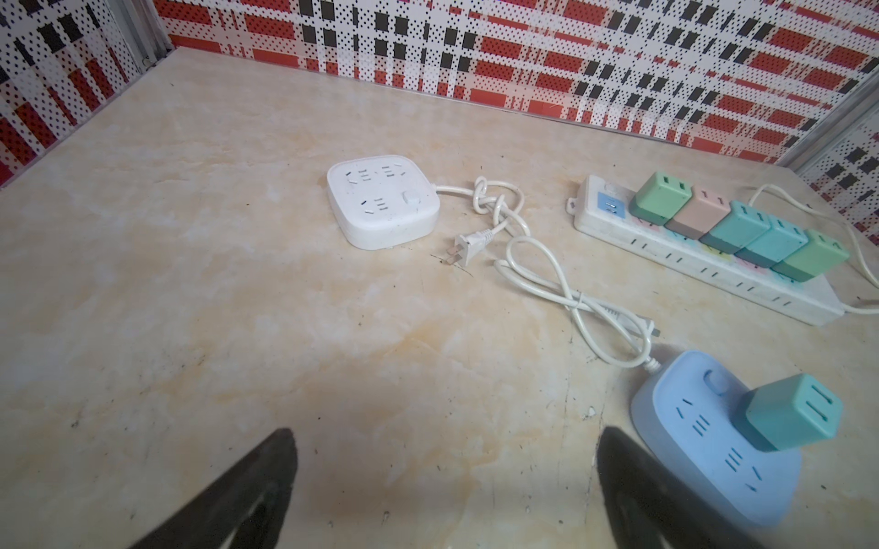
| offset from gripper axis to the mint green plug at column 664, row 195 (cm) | 23.8 to the right; 0.5 up |
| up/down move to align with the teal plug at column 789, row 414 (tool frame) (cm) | 8.0 down |
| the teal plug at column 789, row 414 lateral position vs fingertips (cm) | 22.4 to the right |
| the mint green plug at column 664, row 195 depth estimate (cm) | 33.5 |
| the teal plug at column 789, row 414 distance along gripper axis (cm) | 7.7 |
